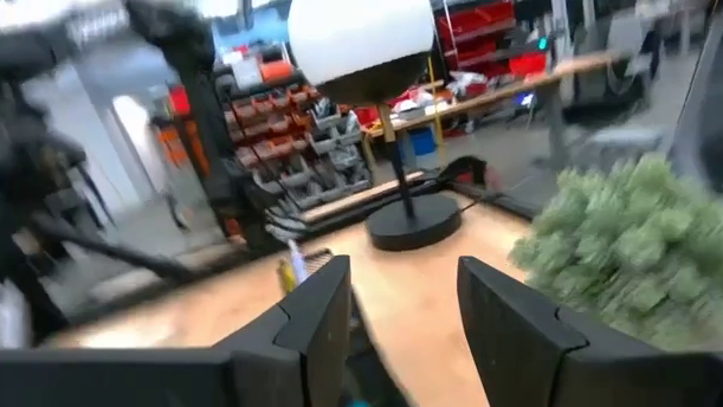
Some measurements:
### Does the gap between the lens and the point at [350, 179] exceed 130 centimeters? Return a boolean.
true

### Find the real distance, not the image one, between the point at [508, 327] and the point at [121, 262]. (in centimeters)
about 69.8 centimeters

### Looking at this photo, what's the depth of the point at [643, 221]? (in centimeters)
about 20.6 centimeters

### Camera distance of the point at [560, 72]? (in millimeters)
about 2361 millimeters

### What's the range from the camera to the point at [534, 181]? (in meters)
about 2.800 meters

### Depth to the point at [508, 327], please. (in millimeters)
about 74 millimeters

